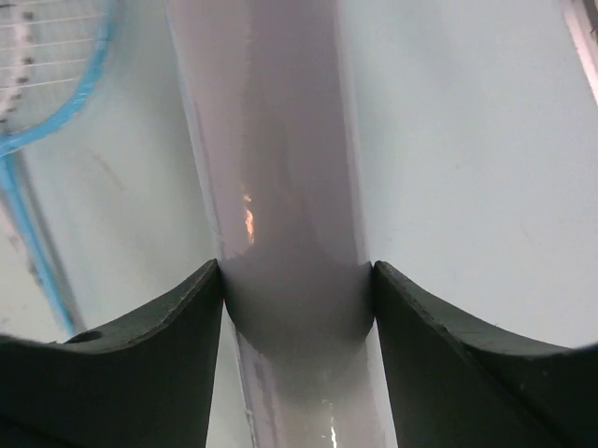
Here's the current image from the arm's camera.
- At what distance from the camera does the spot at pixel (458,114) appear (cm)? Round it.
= 18
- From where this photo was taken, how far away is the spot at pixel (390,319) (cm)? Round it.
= 11
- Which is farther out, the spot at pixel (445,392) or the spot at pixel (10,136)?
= spot at pixel (10,136)
